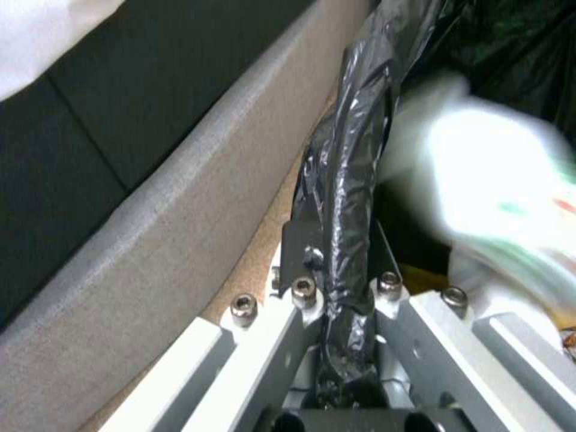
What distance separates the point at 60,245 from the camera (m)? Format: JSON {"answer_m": 0.288}
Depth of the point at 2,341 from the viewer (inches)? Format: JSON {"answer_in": 10.9}
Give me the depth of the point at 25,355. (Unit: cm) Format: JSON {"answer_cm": 29.5}
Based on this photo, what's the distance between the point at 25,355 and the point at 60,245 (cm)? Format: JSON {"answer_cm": 9.6}
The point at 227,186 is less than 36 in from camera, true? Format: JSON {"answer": true}
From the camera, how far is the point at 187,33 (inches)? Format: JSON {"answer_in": 12.5}
